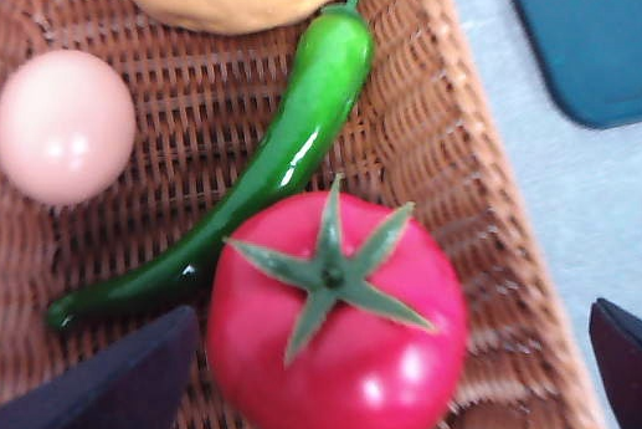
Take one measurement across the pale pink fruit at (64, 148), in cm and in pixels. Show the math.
True span ≈ 5.4 cm
Edges: (64, 50), (64, 205)
Span in the image = 205 - 50 = 155 px
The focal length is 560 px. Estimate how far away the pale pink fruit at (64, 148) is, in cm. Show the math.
Distance = focal length * true span / span in the image = 560 * 5.4 / 155 = 19.5 cm
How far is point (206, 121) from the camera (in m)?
0.24
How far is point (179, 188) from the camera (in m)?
0.23
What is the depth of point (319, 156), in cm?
22.1
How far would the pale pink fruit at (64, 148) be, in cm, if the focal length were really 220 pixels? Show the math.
Distance = focal length * true span / span in the image = 220 * 5.4 / 155 = 7.7 cm
